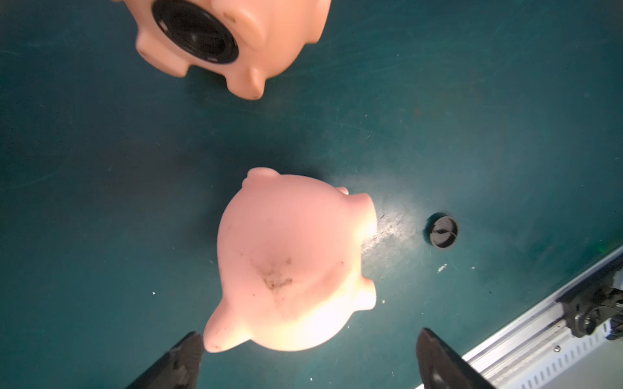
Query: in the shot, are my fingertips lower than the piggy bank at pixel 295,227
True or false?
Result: True
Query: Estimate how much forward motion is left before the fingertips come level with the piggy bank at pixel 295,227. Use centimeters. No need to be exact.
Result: Around 4 centimeters
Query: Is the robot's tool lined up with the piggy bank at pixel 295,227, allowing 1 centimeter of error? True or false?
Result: False
